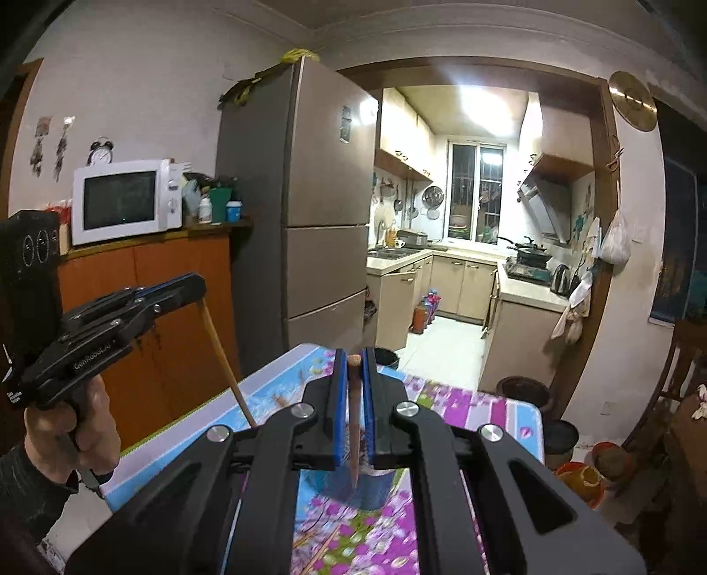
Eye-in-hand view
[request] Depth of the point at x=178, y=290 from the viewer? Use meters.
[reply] 0.148 meters
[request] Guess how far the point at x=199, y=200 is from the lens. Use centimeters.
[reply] 87.1 centimeters
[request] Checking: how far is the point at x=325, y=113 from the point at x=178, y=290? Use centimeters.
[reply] 104.5 centimeters
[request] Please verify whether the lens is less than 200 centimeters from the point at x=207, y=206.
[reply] yes
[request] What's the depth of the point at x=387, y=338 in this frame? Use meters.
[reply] 2.096 meters
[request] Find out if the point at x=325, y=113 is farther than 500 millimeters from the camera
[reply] yes
